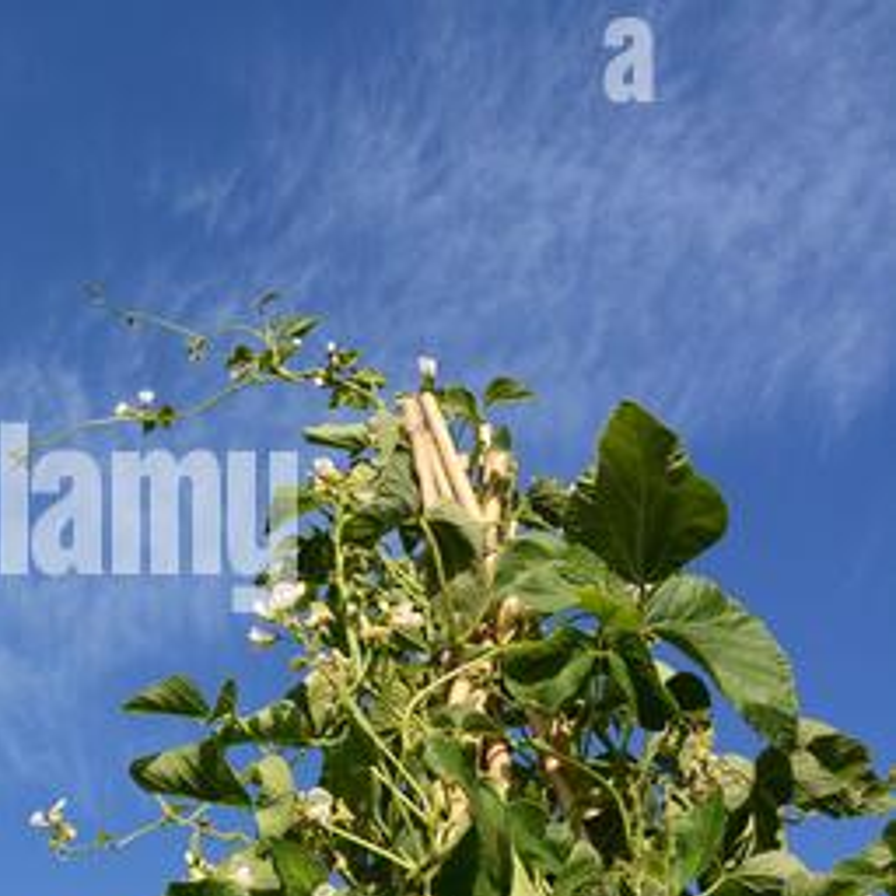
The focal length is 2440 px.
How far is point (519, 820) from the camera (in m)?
1.66
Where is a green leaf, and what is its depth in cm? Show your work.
Location: (645, 502)
Edge pixels: (617, 407), (666, 575)
Apparent size = √((666 − 617)² + (575 − 407)²) = 175 px
Actual size ≈ 12.0 cm
Depth = focal length × actual size ÷ apparent size = 2440 × 12.0 ÷ 175 = 167.3 cm
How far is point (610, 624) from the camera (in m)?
1.69
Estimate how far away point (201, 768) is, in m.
1.90
